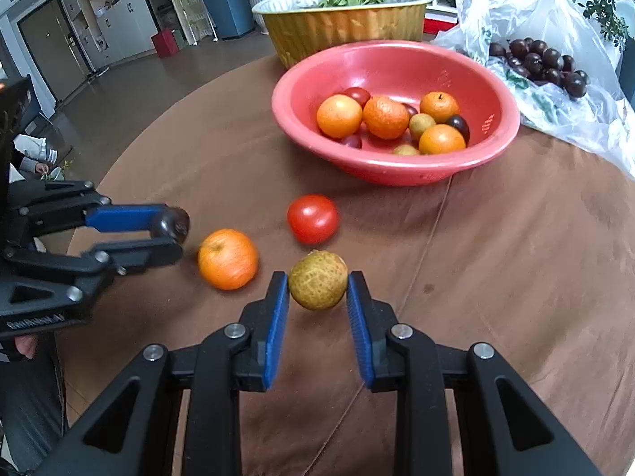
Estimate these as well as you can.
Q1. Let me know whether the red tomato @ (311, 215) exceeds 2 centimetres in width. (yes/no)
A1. yes

